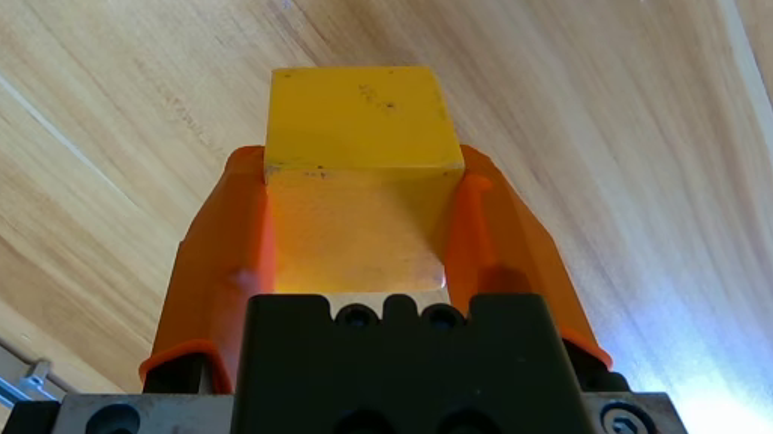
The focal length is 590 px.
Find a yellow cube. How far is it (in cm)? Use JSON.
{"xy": [365, 161], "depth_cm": 12.0}
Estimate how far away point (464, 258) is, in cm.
11.7
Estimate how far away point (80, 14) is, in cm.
19.5
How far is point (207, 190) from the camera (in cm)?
23.1
